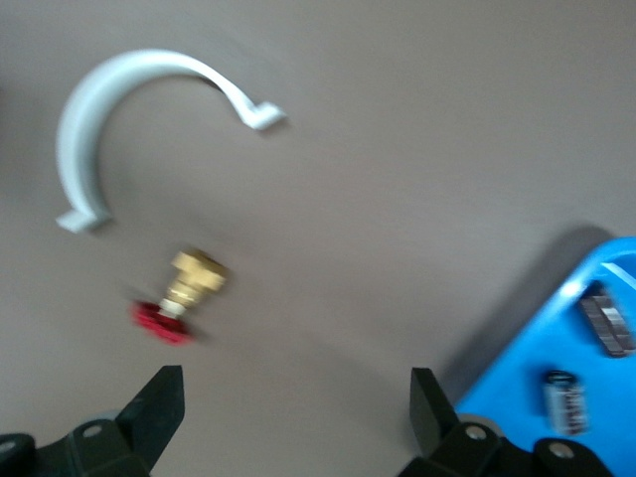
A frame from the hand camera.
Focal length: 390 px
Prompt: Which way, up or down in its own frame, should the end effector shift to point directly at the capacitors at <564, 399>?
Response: down

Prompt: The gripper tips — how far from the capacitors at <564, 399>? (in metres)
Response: roughly 0.276 metres

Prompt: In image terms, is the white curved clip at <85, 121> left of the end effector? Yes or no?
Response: yes

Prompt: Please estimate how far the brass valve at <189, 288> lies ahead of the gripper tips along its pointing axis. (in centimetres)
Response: roughly 15.0 centimetres

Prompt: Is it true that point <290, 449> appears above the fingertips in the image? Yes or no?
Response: no

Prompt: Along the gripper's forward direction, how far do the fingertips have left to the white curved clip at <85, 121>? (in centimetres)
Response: roughly 15.7 centimetres

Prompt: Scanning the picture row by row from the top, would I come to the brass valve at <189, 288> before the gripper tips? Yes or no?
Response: yes

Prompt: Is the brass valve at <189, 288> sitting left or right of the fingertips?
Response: left

